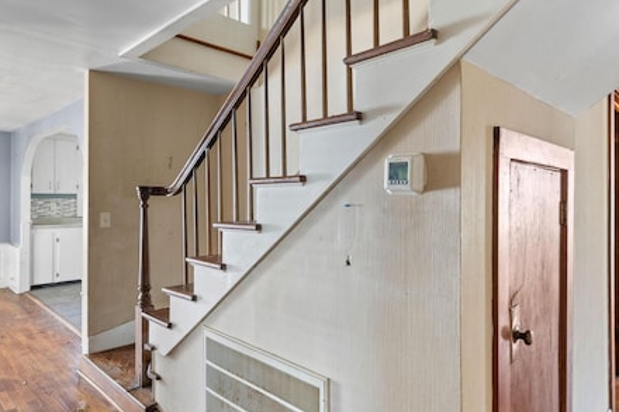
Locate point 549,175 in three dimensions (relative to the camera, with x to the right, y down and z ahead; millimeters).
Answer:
(949, -122, 1637)

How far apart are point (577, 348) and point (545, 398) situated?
0.54 metres

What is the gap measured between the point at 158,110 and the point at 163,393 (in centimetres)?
231

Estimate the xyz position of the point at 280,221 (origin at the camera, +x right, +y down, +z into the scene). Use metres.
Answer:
(-0.11, 0.06, 1.63)

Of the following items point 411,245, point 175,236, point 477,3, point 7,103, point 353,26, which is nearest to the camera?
point 477,3

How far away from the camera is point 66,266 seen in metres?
6.42

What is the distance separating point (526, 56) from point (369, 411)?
1198 mm

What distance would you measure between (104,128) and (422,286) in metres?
3.03

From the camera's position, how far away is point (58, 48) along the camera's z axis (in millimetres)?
2834

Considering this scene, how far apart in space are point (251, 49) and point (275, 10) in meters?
0.38

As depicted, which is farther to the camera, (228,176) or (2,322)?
(2,322)

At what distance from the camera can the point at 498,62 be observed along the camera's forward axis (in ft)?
3.91

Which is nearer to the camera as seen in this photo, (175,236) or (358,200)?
(358,200)

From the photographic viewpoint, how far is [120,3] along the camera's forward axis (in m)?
2.19

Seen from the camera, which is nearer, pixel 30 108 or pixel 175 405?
pixel 175 405

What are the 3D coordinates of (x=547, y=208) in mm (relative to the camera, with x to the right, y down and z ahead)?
(941, 12, 1633)

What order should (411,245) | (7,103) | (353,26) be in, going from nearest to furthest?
(411,245) → (353,26) → (7,103)

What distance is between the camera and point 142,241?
2.71 metres

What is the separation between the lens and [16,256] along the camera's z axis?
238 inches

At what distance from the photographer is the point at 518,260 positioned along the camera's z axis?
55.2 inches

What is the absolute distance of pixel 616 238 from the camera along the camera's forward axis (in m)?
3.04

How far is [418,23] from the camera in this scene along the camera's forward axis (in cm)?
249

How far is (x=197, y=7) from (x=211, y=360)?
1.79 metres
